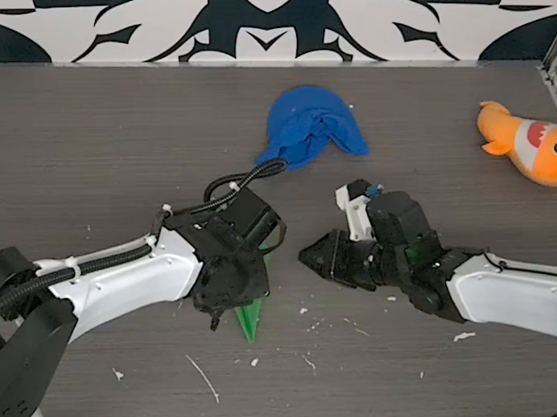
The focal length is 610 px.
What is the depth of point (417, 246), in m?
0.73
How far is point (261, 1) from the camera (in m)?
1.18
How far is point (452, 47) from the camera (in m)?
1.27
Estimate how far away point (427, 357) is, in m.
0.87
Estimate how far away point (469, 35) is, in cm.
124.9
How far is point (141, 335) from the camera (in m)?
0.88
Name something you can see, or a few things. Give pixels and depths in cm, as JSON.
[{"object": "orange fish plush toy", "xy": [550, 153], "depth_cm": 99.8}]
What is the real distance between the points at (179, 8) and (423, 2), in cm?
47.3
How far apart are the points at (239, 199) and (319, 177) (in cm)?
39.2
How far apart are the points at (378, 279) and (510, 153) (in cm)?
41.7
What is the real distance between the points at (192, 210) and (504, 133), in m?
0.65
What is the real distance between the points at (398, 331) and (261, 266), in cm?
24.4
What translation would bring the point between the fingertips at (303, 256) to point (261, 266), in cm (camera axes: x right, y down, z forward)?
-6.6, -0.8, -9.7
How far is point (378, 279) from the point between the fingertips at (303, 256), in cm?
15.2
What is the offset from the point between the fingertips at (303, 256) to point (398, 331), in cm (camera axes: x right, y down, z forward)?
13.7, 10.5, -1.9
